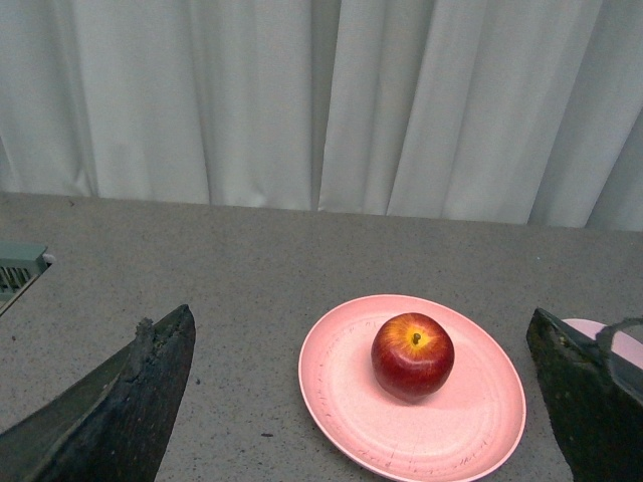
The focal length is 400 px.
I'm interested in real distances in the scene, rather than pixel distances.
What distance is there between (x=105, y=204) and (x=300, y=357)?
52.7cm

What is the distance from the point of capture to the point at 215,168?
71.7cm

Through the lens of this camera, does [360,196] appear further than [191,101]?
Yes

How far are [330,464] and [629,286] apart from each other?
53.9 centimetres

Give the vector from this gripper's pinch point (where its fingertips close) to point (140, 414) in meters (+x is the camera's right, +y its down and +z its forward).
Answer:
(-0.044, 0.013, -0.028)

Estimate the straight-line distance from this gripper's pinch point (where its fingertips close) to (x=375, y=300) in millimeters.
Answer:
403

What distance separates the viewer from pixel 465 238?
694 millimetres

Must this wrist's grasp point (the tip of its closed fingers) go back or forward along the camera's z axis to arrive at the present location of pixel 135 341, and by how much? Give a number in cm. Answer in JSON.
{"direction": "back", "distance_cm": 2.0}

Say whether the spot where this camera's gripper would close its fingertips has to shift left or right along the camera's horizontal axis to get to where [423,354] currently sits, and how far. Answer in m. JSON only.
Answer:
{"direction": "right", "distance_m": 0.085}

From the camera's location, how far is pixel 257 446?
14.20 inches

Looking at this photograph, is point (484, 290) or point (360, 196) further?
point (360, 196)

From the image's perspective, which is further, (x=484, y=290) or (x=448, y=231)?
(x=448, y=231)

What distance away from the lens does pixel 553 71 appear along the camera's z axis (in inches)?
23.33

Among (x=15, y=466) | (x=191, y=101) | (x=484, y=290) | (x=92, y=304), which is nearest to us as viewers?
(x=15, y=466)

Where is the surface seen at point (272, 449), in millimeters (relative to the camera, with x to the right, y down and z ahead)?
(-43, 183, 360)

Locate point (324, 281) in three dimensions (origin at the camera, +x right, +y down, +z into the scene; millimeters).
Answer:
(4, 49, 571)

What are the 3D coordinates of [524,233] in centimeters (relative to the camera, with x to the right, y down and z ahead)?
(36.9, -2.4, 72.1)

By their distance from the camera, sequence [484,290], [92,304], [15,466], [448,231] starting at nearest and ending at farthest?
1. [15,466]
2. [92,304]
3. [484,290]
4. [448,231]

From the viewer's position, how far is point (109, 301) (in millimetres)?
513

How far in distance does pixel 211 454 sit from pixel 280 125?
0.49 meters

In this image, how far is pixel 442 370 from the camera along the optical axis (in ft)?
1.21

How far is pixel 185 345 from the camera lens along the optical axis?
9.2 centimetres

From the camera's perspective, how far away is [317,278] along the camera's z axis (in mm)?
575

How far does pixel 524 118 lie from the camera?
2.084ft

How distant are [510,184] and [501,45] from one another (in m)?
0.23

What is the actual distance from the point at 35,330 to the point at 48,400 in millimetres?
113
